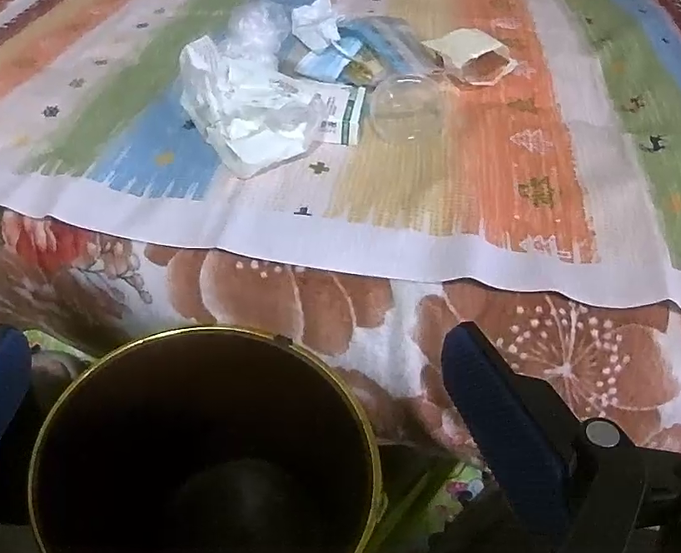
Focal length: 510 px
**Question:** Compare the depth of point x=497, y=198 and point x=37, y=108; which is closer to the camera?
**Answer:** That's point x=497, y=198.

**Question:** the depth at point x=378, y=181? Answer in cm.
**Answer:** Roughly 41.0 centimetres from the viewpoint.

**Question:** How much distance separates the camera from point x=553, y=402? Answer in cm.
**Answer:** 9.0 centimetres.

**Question:** What's the camera depth reading for point x=639, y=0? Answer in cm.
**Answer:** 72.0 centimetres.

**Question:** If I'm looking through this camera, how far away is point x=256, y=52? Answer in cm.
**Answer:** Looks like 45.0 centimetres.

**Question:** depth of point x=385, y=252
Answer in cm.
**Answer:** It's 36.7 centimetres away.

**Question:** How far is point x=37, y=108 to point x=497, y=198? Answer in cm.
**Answer:** The distance is about 50.9 centimetres.

